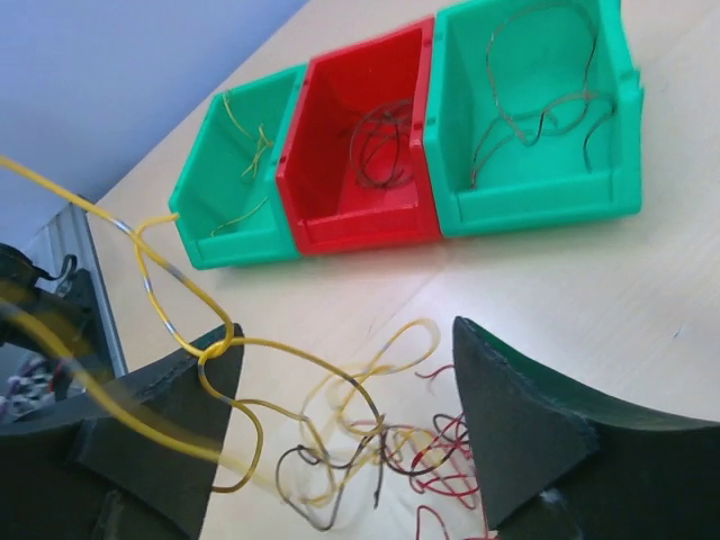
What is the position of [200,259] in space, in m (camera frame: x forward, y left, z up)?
(0.410, 0.149, 0.013)

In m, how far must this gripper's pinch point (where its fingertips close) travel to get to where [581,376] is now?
0.170

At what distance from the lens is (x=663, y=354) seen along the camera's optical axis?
238mm

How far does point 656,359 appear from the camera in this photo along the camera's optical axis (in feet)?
0.782

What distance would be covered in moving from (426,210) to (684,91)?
0.199m

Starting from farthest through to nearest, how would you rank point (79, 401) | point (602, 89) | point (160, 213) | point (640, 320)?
point (160, 213) > point (602, 89) > point (640, 320) > point (79, 401)

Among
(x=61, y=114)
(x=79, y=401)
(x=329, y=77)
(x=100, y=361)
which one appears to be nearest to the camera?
(x=79, y=401)

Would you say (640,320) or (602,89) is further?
(602,89)

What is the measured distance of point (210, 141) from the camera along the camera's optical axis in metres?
0.437

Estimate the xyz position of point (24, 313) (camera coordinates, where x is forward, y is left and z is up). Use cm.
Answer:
(43.0, 33.1, -3.9)

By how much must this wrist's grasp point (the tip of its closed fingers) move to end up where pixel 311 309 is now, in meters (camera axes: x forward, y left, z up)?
(0.217, 0.037, -0.011)

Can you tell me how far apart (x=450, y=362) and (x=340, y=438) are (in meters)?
0.090

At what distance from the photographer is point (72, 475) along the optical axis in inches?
2.39

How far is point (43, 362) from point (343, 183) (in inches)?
15.71

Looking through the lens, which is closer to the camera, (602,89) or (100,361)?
(602,89)

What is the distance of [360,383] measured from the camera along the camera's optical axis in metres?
0.313

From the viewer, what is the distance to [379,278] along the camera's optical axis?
0.350 meters

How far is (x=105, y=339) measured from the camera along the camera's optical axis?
477mm

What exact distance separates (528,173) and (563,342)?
133 mm

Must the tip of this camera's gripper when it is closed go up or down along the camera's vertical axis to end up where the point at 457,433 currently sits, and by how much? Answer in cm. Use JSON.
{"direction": "down", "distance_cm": 7.7}

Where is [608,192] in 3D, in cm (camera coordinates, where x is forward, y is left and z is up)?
(25.5, -14.2, 4.6)

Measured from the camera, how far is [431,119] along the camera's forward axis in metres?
0.291

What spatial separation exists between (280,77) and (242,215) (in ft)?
0.465

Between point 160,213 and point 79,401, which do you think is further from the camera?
point 160,213

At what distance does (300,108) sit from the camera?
1.222 ft

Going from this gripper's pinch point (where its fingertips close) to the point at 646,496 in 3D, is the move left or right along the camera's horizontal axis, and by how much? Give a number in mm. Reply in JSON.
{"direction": "right", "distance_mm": 39}

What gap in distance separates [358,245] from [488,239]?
0.097 meters
